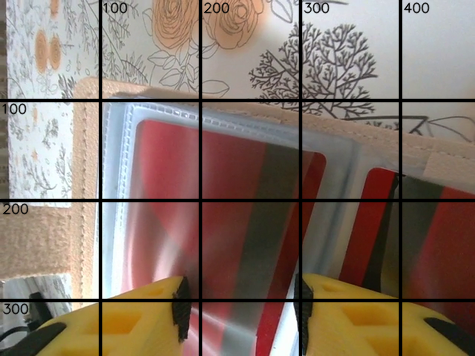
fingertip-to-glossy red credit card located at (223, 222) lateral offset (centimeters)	left by 0.6
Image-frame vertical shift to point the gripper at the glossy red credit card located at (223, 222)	up
